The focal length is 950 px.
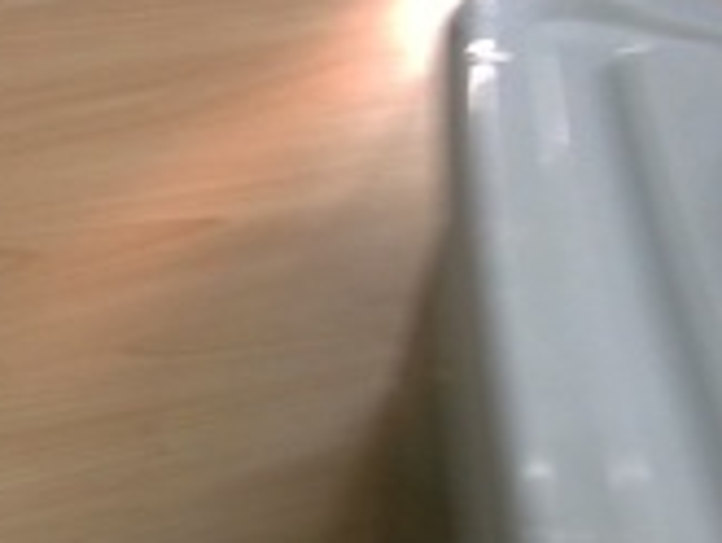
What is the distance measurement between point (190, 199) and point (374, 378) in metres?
0.10

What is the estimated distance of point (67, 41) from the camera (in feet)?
1.33

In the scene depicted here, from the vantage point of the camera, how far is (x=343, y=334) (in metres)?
0.32

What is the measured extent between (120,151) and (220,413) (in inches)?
5.04

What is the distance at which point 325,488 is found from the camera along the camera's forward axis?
27.7 cm

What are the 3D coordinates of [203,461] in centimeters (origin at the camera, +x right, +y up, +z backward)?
(-4.6, -5.5, -27.2)

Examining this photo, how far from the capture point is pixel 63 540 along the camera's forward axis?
0.24m

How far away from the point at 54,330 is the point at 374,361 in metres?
0.10

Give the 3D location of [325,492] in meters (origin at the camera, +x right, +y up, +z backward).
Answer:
(-0.011, -0.064, -0.276)

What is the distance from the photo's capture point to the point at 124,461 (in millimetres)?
264

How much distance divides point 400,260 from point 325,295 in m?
0.04

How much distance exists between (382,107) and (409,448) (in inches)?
7.21

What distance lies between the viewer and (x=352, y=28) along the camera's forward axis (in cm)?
47.1

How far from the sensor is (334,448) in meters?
0.29

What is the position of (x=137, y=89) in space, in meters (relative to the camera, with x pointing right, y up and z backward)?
(-0.094, 0.077, -0.394)

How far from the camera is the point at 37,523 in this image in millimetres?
243

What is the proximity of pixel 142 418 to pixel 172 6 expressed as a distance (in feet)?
0.80

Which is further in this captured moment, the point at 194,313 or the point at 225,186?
the point at 225,186

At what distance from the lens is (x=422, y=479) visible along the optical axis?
290 mm
